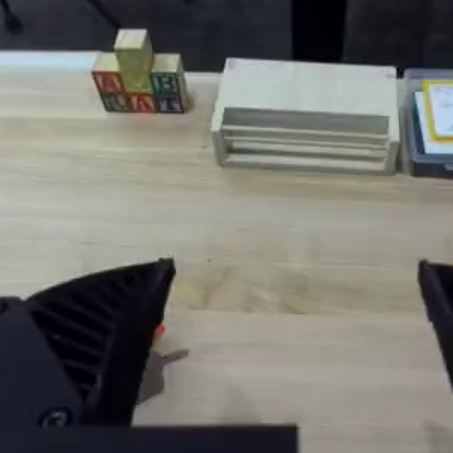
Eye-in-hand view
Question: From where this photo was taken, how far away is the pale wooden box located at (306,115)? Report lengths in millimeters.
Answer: 556 millimeters from the camera.

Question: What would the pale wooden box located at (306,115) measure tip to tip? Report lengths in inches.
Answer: It's 7.2 inches long.

